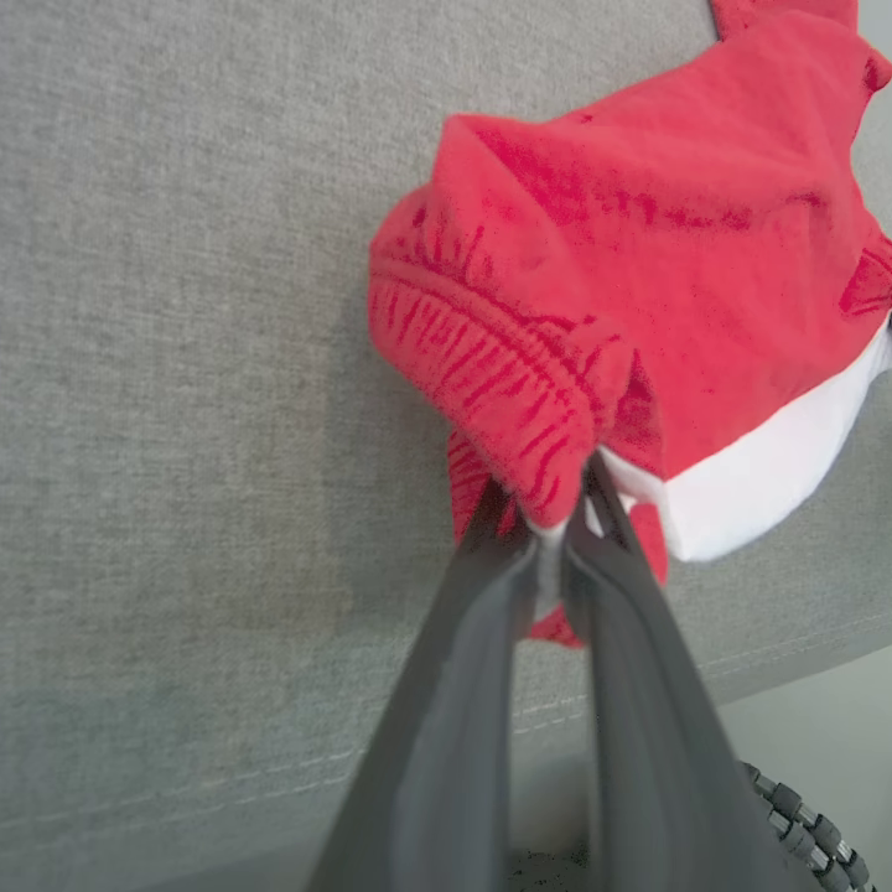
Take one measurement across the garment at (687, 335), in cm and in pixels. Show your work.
Real span ~ 13.3 cm
Opposite edges: (591, 106), (768, 527)
Apparent span = sqrt((768 - 591)**2 + (527 - 106)**2) = 457 px
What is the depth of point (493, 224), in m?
0.103
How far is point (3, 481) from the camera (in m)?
0.097
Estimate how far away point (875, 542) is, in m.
0.271
